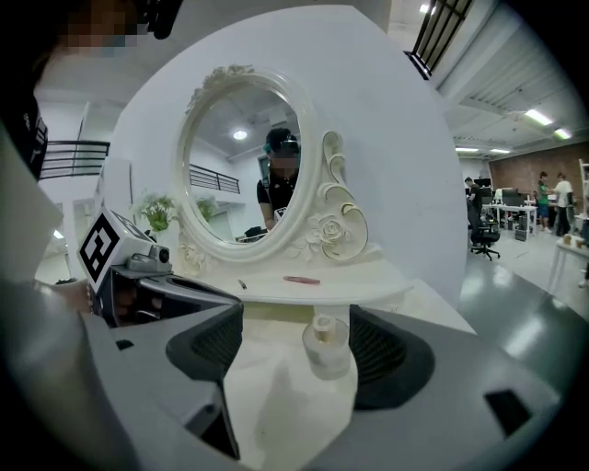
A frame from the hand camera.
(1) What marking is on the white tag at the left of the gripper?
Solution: A black and white square marker pattern
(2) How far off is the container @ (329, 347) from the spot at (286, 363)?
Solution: Around 109 millimeters
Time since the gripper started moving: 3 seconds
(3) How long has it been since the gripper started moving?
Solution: It has been 3 seconds since the gripper started moving.
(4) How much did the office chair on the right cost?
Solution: I can't tell what the chair cost from a photo.
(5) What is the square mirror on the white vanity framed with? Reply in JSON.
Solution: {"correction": "The mirror is oval, not square", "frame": "ornate white frame"}
